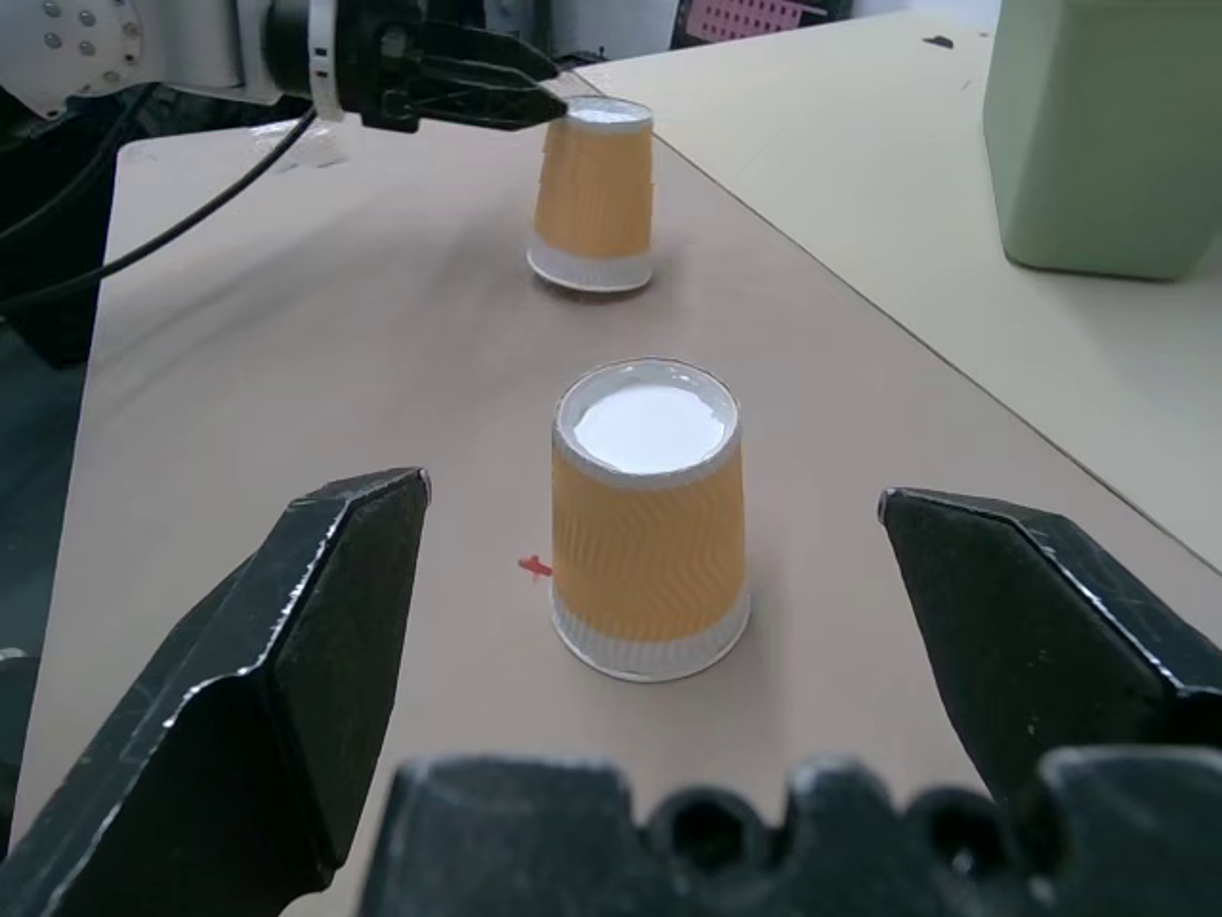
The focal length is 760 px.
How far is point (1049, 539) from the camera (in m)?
0.07
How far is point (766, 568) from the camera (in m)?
0.27
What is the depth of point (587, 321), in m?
0.40
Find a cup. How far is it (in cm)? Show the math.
Location: (652, 600)
Opposite edges: (651, 358), (651, 681)
Apparent size = 681 - 358 = 323 px
True size: about 10.1 cm
Distance = focal length * true size / apparent size = 760 * 10.1 / 323 = 23.8 cm
